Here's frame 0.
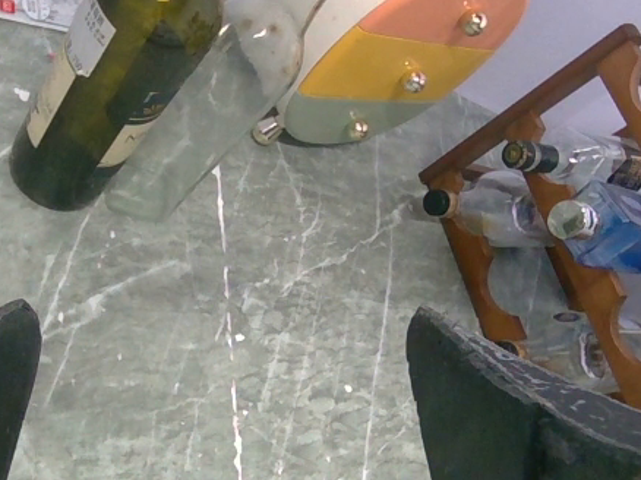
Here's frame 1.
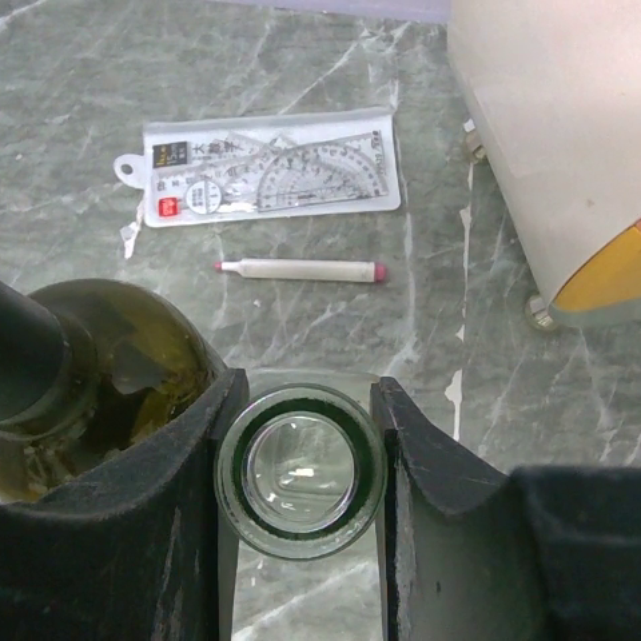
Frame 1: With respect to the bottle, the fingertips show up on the right side of the frame.
